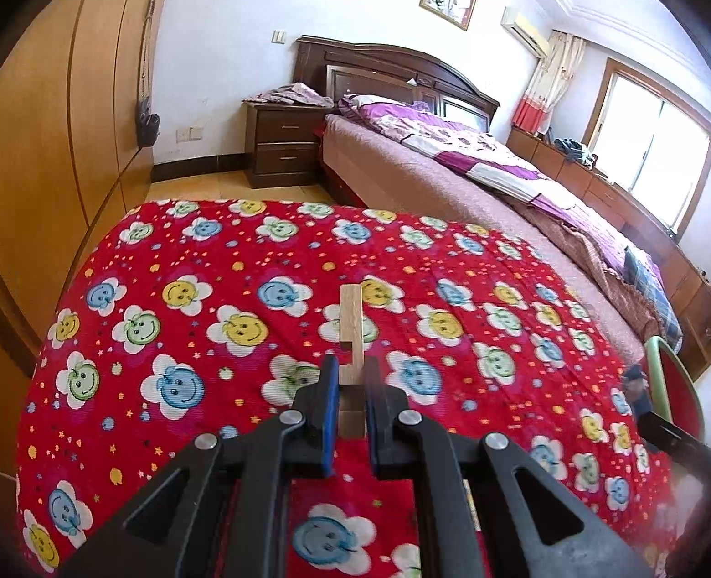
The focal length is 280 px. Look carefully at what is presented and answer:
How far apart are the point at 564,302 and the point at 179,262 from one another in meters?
0.41

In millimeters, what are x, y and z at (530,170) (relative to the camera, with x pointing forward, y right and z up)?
(1639, 1292, 877)

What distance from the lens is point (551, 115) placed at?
7.379ft

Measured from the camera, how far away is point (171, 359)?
13.7 cm

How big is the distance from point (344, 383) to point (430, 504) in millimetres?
70

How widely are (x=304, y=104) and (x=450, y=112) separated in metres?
1.42

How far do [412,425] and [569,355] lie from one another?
237 millimetres

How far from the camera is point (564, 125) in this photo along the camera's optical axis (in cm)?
220.1

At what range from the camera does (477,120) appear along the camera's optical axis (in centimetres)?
220.6

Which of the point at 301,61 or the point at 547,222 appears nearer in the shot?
the point at 547,222

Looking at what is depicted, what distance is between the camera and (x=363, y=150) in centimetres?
117.4

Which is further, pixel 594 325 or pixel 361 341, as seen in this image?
pixel 594 325

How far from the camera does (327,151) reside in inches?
57.10

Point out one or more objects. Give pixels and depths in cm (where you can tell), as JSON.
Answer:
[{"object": "bed", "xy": [495, 173], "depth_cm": 91.8}, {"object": "bin", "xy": [677, 382]}, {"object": "red flower-print cloth", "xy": [176, 273], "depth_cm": 18.7}, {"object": "dark nightstand", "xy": [280, 145], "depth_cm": 140.6}]

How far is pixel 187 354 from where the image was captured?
14.3 centimetres

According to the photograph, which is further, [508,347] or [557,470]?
[508,347]

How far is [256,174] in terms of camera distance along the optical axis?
1460mm

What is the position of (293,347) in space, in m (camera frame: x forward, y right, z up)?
(0.166, -0.038, -0.036)
